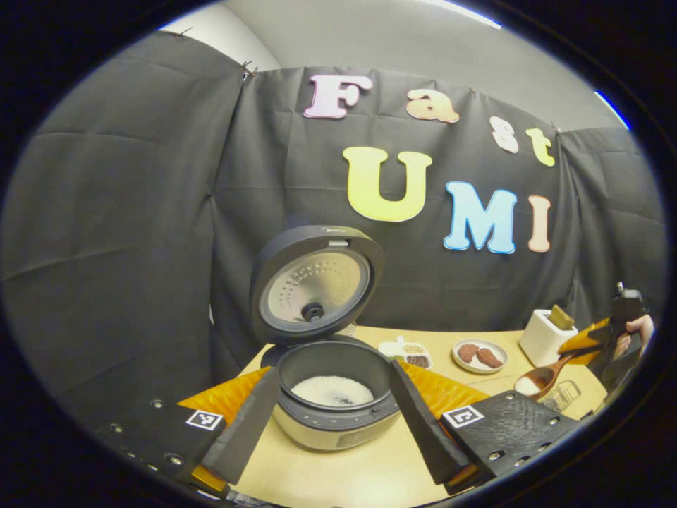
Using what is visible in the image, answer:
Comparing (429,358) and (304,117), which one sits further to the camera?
(304,117)

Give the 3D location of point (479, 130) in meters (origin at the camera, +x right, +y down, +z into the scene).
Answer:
(0.654, -0.652, 0.731)

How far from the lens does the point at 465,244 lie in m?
0.841

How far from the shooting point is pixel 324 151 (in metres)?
0.820

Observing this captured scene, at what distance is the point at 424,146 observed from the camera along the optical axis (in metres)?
0.787

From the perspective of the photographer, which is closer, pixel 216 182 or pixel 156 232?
pixel 156 232

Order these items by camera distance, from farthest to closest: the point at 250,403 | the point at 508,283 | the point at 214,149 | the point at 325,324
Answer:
the point at 508,283, the point at 214,149, the point at 325,324, the point at 250,403

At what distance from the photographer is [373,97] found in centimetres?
75.9

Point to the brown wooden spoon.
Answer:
(543, 377)

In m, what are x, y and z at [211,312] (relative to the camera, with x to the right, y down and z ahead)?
(-0.584, 0.302, 0.891)

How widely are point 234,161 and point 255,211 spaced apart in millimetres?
273

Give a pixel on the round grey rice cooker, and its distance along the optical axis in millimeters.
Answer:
(336,409), 255 millimeters

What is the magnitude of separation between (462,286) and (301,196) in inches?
31.39

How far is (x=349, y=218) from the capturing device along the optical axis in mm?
851

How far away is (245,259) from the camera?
880mm

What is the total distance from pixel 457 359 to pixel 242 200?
1025 mm

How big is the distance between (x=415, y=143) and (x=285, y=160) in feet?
1.770

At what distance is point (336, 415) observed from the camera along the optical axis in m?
0.249

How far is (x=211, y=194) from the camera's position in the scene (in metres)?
0.811
